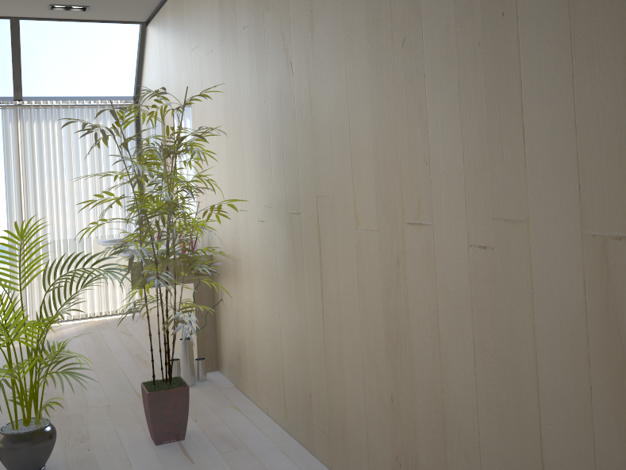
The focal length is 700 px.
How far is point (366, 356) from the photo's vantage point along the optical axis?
8.80 ft

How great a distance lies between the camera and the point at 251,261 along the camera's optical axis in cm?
393

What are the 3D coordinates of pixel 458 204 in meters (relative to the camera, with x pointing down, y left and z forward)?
(-0.09, -0.42, 2.03)

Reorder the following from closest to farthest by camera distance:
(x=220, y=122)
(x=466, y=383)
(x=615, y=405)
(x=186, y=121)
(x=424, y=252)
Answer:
(x=615, y=405)
(x=466, y=383)
(x=424, y=252)
(x=220, y=122)
(x=186, y=121)

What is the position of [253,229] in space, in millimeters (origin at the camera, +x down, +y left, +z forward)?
(-34, 324, 3847)

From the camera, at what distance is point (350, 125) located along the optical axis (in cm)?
264

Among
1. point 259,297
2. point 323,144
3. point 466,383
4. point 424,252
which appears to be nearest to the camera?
point 466,383

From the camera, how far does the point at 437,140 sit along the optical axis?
2.10 m

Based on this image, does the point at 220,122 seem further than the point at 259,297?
Yes

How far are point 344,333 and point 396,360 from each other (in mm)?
414

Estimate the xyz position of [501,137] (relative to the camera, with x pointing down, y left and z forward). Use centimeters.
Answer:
(-25, -49, 182)

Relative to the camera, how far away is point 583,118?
1.55 metres

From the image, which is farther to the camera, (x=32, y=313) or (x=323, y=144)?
(x=32, y=313)

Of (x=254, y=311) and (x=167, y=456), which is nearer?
(x=167, y=456)

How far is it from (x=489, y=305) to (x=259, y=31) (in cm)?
213

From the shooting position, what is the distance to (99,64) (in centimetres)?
1632

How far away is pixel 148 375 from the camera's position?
4.77 m

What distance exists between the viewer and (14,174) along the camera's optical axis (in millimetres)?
6547

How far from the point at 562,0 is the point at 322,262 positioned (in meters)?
1.66

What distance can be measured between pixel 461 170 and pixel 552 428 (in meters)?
0.72

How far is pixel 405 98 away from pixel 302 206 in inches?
40.3

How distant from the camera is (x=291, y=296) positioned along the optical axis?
3.38m

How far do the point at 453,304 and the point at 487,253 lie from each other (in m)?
0.24
